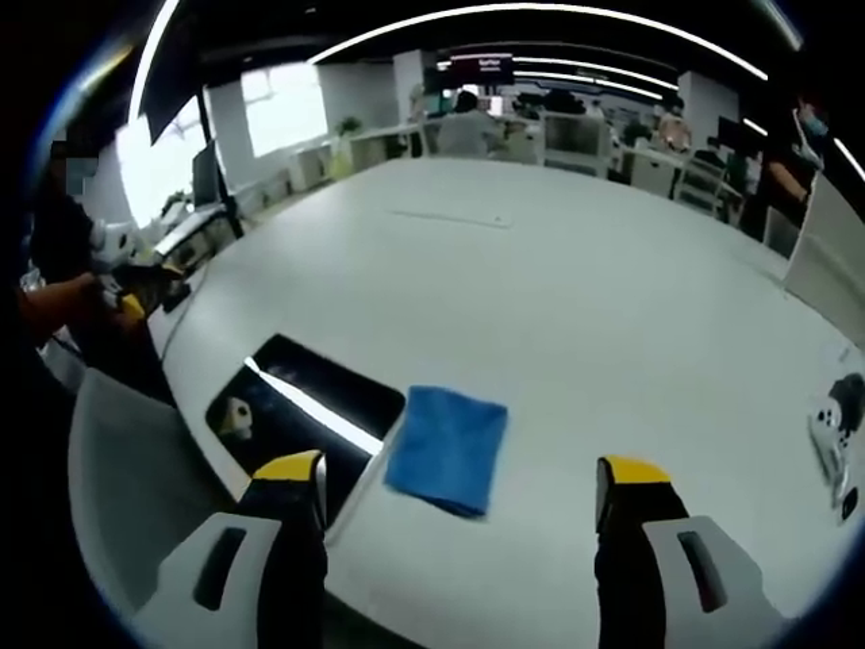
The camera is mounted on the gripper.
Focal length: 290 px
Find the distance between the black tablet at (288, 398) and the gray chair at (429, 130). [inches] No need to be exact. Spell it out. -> ninety-six inches
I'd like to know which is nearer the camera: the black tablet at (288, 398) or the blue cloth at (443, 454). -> the blue cloth
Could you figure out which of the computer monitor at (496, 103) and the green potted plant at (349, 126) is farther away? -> the green potted plant
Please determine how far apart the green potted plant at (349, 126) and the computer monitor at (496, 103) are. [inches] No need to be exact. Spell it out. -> one hundred four inches
